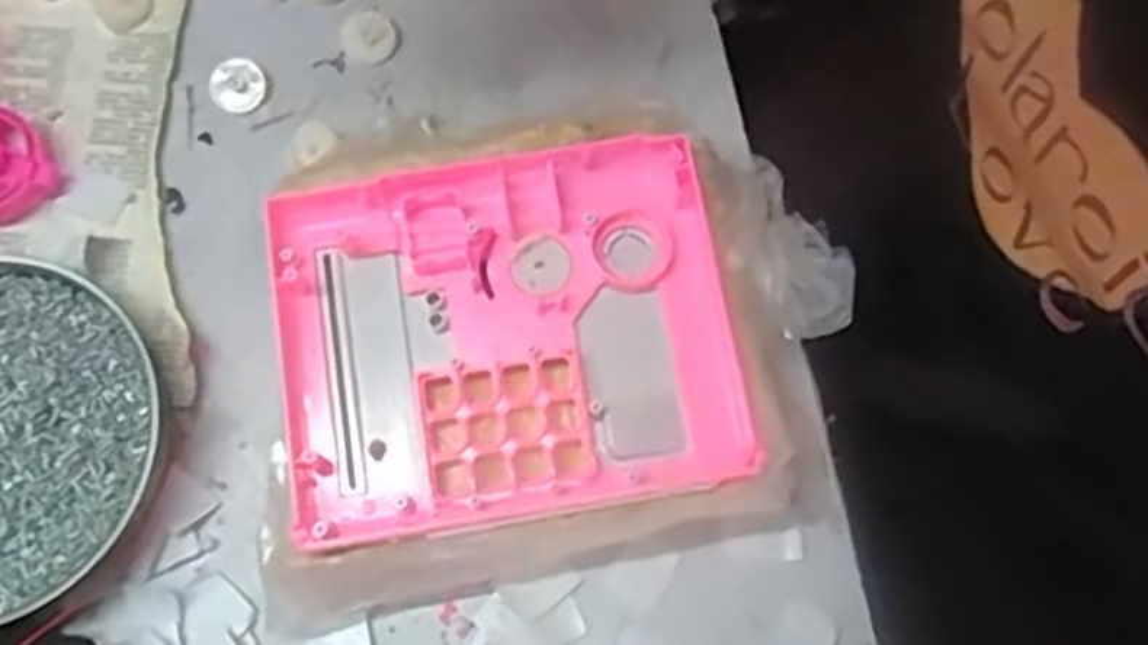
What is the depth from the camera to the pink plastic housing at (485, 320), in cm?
37.7
